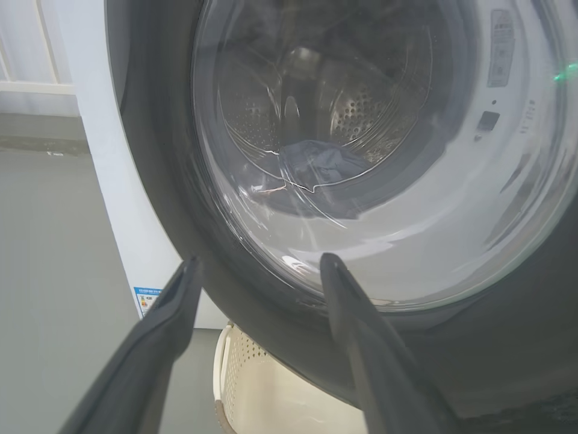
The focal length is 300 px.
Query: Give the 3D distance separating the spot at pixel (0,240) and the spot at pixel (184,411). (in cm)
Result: Approx. 67 cm.
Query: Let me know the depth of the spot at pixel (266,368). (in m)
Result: Approx. 0.54 m.
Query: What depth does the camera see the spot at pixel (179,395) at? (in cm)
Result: Approx. 48 cm.
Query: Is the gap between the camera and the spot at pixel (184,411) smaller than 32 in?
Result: Yep.
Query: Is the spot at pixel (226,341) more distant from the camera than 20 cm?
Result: Yep.
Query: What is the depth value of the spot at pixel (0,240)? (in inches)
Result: Approx. 27 in.
